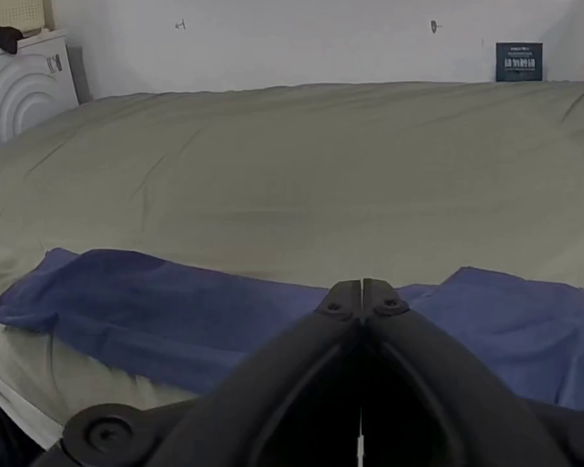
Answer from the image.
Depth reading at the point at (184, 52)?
1.332 m
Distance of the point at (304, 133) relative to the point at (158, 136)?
0.399 m
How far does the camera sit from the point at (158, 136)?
0.905 m
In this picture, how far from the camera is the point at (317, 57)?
1.195 m
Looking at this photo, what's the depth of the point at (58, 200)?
0.678 m
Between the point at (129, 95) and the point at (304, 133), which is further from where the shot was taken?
the point at (129, 95)
